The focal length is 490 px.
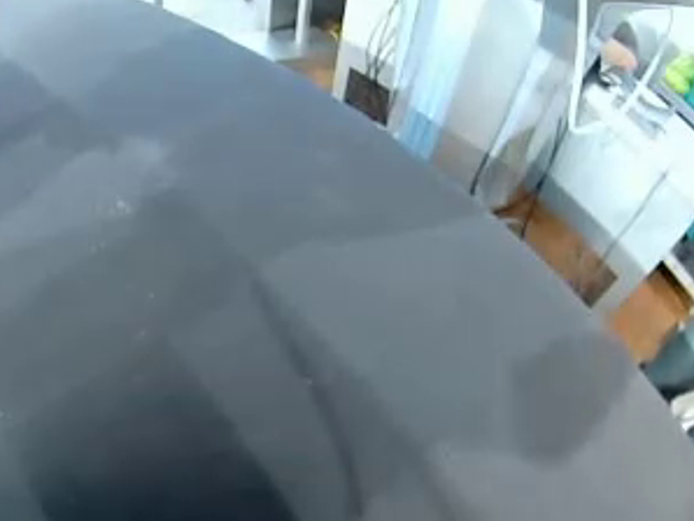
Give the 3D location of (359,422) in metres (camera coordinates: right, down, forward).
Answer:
(0.013, 0.123, 0.369)

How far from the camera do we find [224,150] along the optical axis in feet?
1.771

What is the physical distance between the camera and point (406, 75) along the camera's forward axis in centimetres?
93.9

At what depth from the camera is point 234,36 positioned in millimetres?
2277

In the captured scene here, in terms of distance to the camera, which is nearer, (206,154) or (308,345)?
(308,345)

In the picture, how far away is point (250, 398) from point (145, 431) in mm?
83

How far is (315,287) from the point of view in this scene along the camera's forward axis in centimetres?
44.2

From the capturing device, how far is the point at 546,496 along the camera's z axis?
1.215 ft

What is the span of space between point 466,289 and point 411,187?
0.472 ft

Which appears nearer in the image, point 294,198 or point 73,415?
point 73,415

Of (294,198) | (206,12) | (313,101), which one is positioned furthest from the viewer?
(206,12)

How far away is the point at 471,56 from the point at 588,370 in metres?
0.542

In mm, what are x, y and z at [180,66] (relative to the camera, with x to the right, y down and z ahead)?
(-219, -294, 657)

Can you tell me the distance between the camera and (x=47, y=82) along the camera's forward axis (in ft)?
1.931

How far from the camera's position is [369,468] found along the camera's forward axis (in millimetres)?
347

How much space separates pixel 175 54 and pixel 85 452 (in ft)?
1.973

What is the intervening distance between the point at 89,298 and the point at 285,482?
0.742 ft

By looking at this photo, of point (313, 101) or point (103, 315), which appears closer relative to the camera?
point (103, 315)

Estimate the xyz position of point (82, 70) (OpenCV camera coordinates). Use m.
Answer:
(-0.359, -0.301, 0.618)

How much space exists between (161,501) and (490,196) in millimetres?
943

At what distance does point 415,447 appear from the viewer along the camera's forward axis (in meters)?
0.368

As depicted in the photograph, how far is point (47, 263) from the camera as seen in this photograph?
0.390 meters

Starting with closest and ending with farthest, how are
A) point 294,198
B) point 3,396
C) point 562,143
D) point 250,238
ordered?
point 3,396
point 250,238
point 294,198
point 562,143
